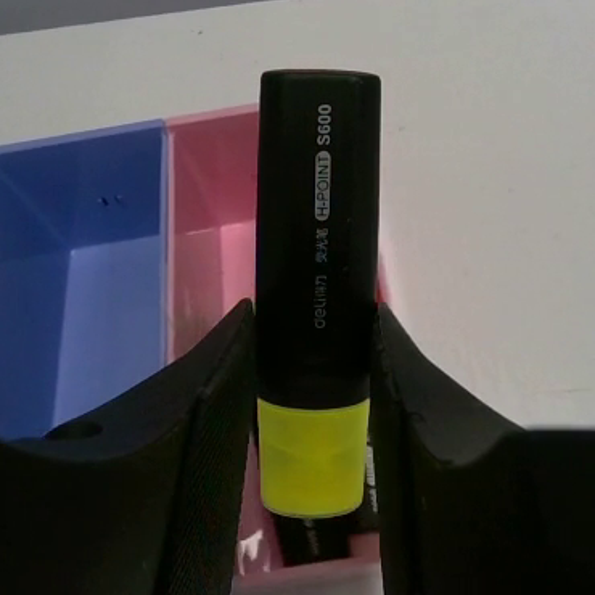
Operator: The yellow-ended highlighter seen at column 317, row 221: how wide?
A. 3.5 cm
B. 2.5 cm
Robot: B.
